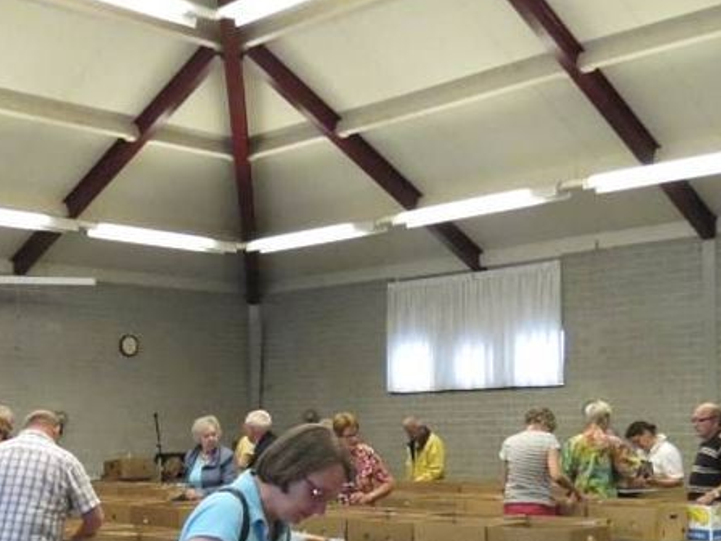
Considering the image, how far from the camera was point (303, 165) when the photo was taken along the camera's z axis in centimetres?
1280

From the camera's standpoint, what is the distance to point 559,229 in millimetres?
12644

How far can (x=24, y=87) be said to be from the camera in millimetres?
10526

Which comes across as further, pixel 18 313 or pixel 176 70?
pixel 18 313

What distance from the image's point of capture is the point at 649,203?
1181 centimetres

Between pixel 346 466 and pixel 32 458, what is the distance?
2.52m

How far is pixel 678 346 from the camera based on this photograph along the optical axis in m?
11.7

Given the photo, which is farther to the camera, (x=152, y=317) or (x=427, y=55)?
(x=152, y=317)

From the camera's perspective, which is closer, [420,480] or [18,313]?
[420,480]

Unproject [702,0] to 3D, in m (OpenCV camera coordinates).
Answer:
(2.61, -2.06, 9.07)

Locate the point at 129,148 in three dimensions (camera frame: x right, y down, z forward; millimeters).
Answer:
(-2392, -1256, 11674)

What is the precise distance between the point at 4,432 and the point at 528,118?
656 cm

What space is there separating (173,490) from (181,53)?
4.33m

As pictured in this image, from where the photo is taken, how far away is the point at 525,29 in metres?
9.98

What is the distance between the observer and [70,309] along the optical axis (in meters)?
13.7

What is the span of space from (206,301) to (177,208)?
2.22 m

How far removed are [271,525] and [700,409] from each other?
524 cm

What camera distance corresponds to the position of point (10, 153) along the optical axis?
11.5 metres

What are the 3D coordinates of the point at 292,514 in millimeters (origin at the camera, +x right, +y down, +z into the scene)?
(-146, 519, 2400)

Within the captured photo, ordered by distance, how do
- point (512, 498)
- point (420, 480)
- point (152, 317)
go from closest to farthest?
point (512, 498), point (420, 480), point (152, 317)

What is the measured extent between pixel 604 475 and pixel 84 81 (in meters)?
6.21

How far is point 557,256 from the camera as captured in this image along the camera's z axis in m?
12.7

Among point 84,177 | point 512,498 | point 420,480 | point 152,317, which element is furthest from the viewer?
point 152,317
